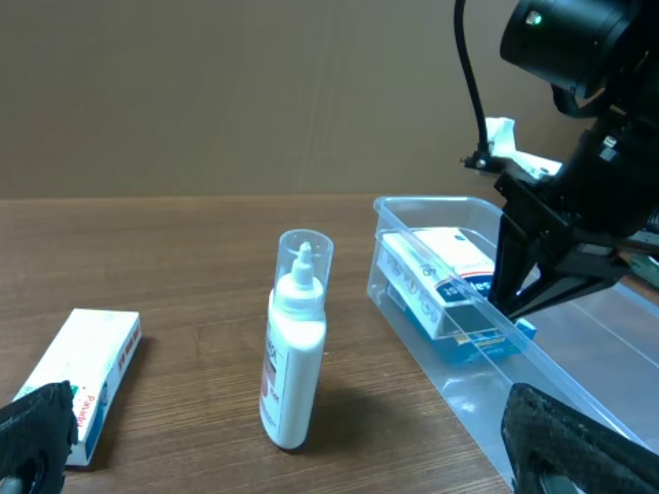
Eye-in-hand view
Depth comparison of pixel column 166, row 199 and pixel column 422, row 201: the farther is pixel column 166, row 199.
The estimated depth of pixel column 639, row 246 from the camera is 278 mm.
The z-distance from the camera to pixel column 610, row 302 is 351 mm.
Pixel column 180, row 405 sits 298 mm from the camera.
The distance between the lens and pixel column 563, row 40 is 251 mm.
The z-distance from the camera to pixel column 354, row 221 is 618 mm.
